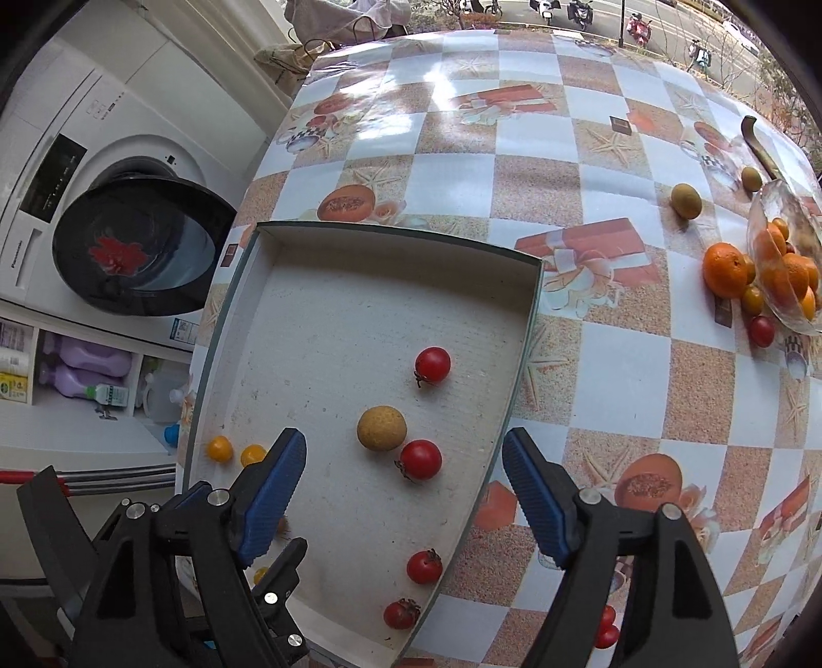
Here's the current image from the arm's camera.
| the tan round fruit near 380,427 width, estimated | 28 millimetres |
| larger camera distance the red tomato near 424,569 or the white shallow tray | The white shallow tray |
